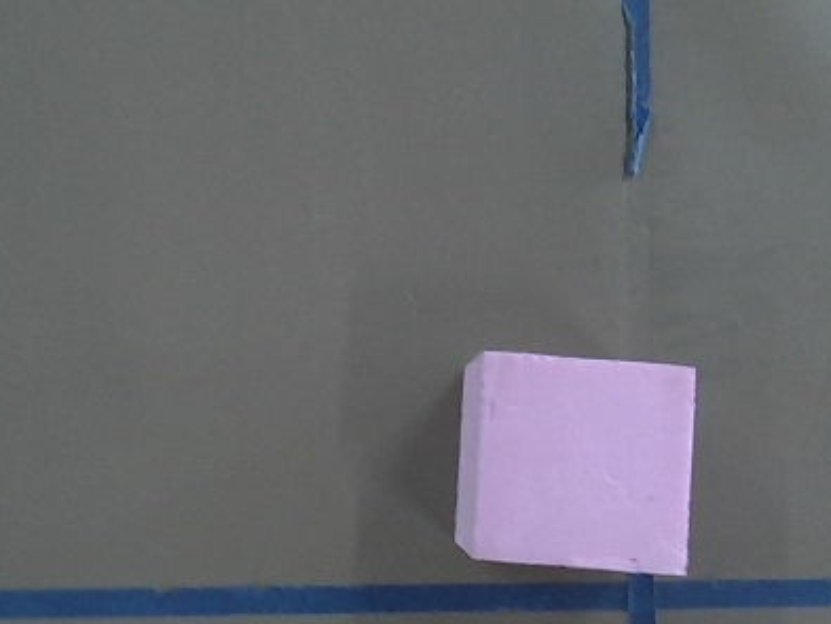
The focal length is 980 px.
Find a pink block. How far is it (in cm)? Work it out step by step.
Pixel: (574, 445)
Edge pixels: (569, 565), (582, 361)
Apparent span = √((582 - 569)² + (565 - 361)²) = 204 px
True span ≈ 5.9 cm
Distance = focal length · true span / apparent span = 980 · 5.9 / 204 = 28.3 cm
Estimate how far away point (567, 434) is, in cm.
28.3
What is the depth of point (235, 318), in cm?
33.6
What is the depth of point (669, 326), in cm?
34.5
